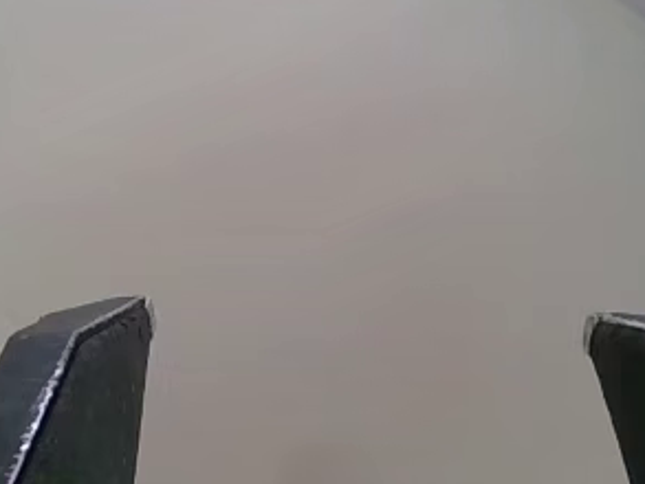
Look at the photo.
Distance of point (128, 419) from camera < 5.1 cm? no
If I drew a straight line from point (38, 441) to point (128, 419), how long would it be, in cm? ~2.4 cm
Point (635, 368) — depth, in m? ~0.091 m
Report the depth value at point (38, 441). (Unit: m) ~0.064 m
